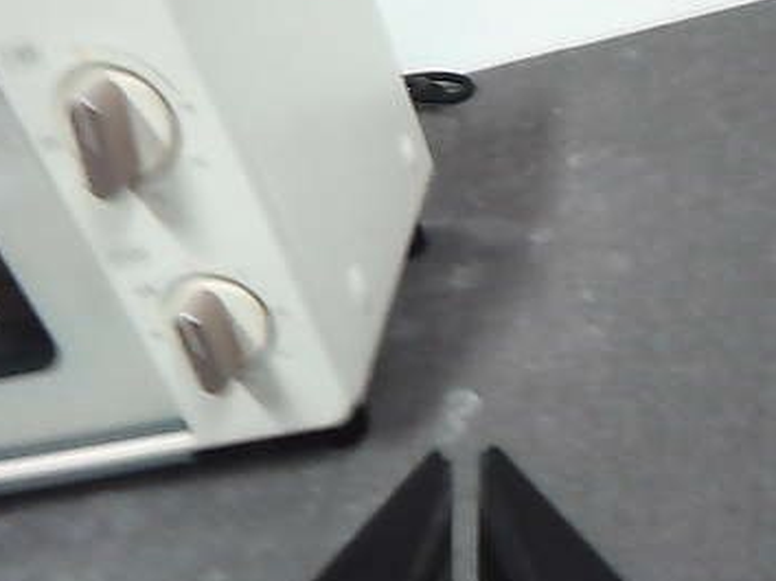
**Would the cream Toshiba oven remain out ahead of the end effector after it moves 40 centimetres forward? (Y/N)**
N

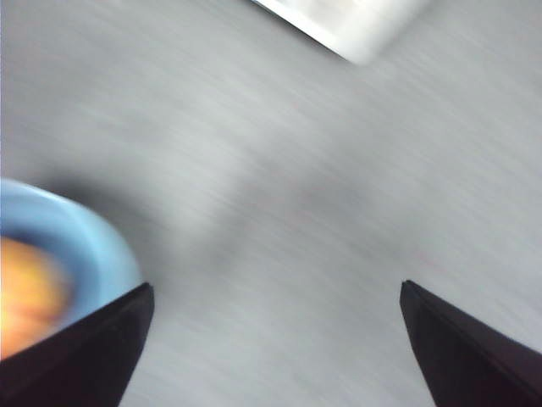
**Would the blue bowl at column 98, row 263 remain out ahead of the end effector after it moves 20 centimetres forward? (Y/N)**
N

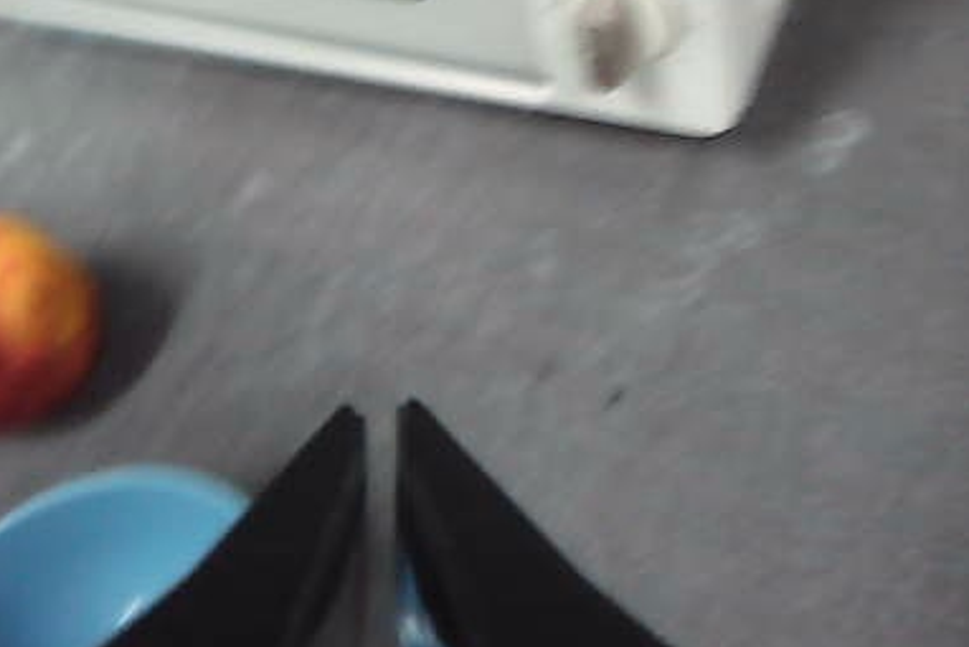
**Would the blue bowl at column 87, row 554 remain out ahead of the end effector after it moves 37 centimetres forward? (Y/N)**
N

